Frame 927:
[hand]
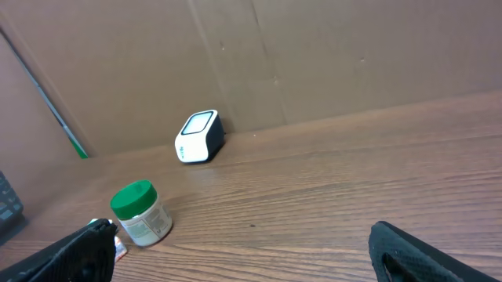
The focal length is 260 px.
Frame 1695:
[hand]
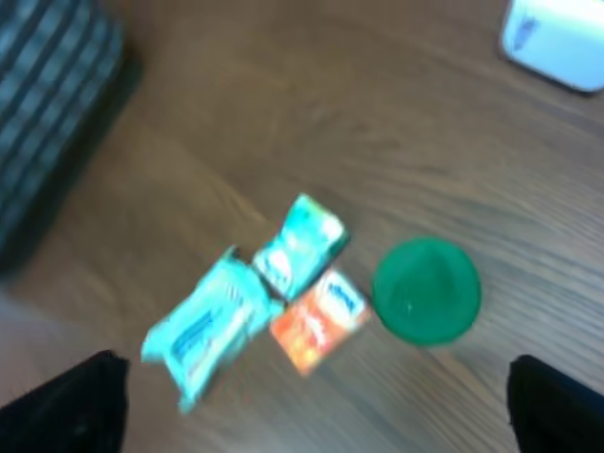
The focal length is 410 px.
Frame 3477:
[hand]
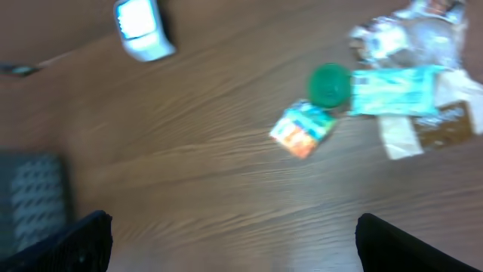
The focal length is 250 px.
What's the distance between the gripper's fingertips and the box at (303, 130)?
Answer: Distance is 356 millimetres.
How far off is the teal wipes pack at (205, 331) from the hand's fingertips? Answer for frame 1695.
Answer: 283 millimetres in a straight line.
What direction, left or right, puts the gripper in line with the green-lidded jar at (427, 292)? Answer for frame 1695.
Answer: I'm going with right.
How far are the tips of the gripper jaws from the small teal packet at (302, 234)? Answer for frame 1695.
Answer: Something like 245 millimetres.
